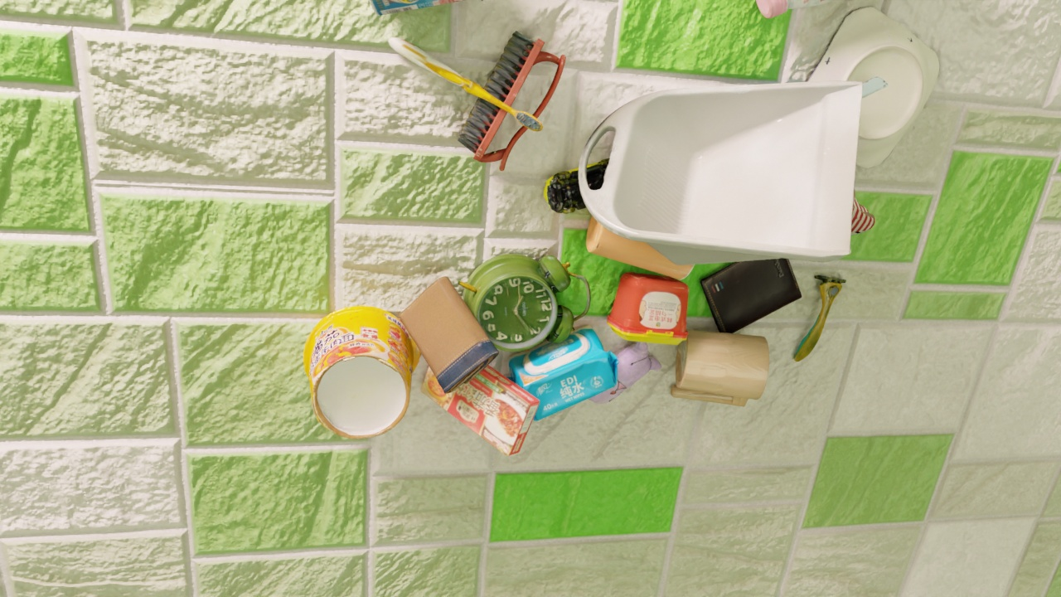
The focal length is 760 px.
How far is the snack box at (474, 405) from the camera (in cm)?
92.4
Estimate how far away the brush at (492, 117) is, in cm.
82.9
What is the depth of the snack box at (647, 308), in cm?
95.6
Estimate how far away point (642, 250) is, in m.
0.882
